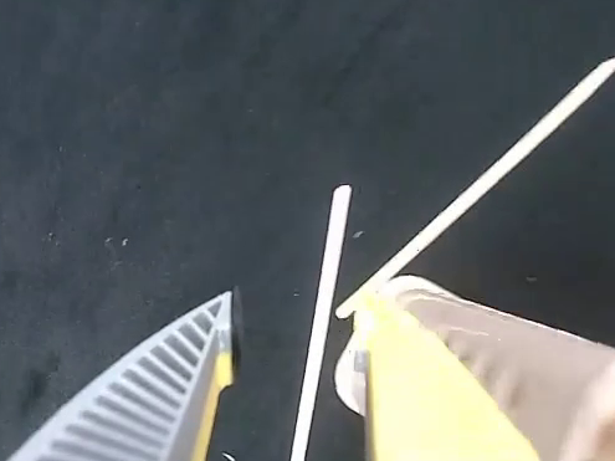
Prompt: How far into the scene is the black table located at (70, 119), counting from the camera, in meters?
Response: approx. 0.260 m

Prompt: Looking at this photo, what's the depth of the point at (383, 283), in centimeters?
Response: approx. 28.8 cm

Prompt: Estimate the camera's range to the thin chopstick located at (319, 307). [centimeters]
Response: approx. 28.3 cm

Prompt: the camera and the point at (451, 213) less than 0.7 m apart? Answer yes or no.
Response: yes

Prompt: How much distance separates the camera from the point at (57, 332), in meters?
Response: approx. 0.259 m

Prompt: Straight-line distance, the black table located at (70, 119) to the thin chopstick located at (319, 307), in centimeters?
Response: approx. 15.1 cm

